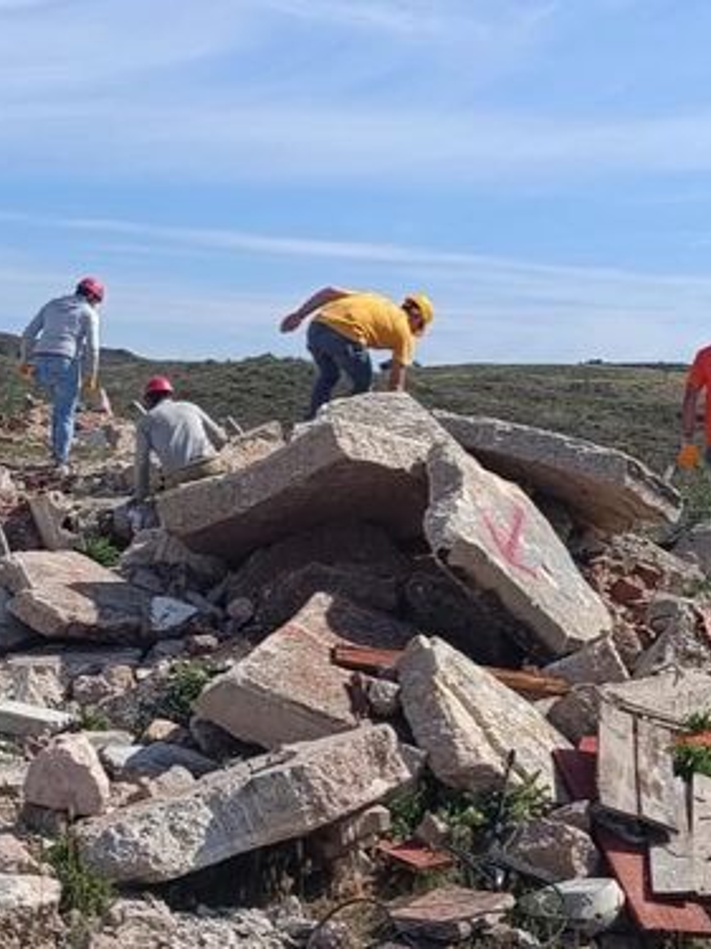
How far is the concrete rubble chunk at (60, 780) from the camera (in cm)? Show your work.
Endpoints: (21, 785), (111, 785)
True size ≈ 29.1 cm
Size in the image = 111 − 21 = 90 px
Focal length ≈ 1810 px
Distance from the camera = focal length × true size ÷ size in the image = 1810 × 29.1 ÷ 90 = 585.2 cm
